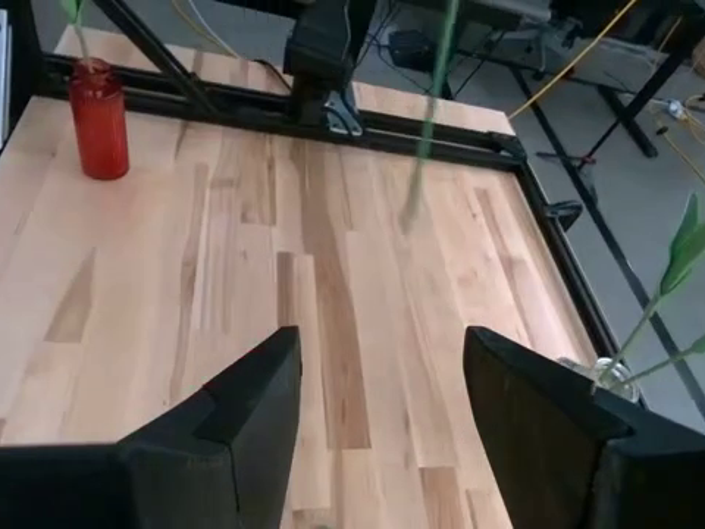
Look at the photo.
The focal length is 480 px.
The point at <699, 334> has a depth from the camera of 82.7in.
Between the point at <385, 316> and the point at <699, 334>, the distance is 85.5in.
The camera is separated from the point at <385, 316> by 21.7in.
